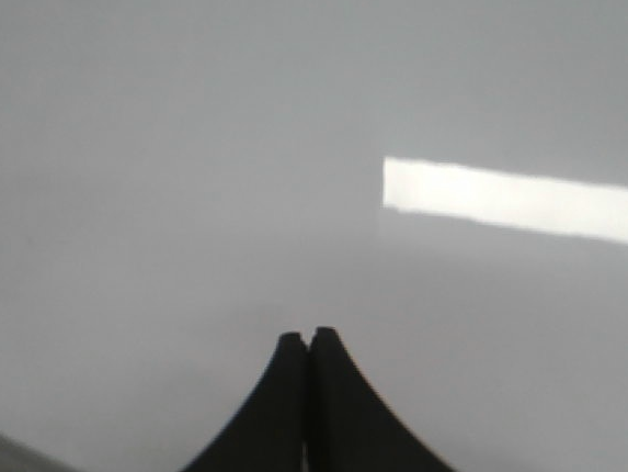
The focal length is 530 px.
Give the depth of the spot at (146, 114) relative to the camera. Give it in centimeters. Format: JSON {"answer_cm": 19.2}
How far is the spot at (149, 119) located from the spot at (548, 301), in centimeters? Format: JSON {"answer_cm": 14.4}
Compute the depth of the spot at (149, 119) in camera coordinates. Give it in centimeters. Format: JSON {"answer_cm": 19.1}
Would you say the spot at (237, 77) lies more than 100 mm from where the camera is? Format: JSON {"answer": true}
